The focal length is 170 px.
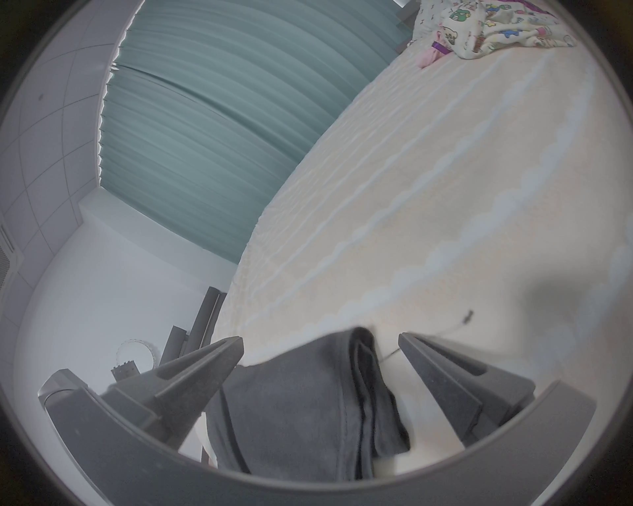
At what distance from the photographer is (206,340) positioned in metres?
1.622

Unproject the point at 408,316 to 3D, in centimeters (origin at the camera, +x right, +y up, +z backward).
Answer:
(5.8, -3.9, -9.5)

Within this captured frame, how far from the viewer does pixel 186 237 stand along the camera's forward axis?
1.986m

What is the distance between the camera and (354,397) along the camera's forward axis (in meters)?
0.078

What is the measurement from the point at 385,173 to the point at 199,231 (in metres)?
2.366

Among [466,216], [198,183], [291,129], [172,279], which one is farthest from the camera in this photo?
[172,279]

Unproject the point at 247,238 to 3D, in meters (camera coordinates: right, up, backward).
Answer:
(-0.856, 0.186, -2.055)

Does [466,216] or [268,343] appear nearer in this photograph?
[466,216]

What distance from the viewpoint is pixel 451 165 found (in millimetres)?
112

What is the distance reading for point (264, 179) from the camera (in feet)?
5.006

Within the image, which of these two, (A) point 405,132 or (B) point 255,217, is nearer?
(A) point 405,132

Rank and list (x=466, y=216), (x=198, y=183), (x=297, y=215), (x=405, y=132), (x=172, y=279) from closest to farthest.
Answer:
(x=466, y=216) < (x=405, y=132) < (x=297, y=215) < (x=198, y=183) < (x=172, y=279)

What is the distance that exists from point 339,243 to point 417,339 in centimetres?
13.7

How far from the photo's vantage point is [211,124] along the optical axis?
1.116 m

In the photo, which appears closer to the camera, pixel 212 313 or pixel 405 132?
pixel 405 132

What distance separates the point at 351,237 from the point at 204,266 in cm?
240.1

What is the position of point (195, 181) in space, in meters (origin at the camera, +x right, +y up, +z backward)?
(-1.274, 0.756, -1.485)

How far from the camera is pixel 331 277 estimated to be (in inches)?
7.19

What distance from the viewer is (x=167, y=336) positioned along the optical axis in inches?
56.01

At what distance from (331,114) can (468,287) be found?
1.536 meters

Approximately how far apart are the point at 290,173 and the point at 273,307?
4.892ft

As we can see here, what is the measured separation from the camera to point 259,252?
59.6 centimetres

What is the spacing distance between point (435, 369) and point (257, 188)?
180.8 cm
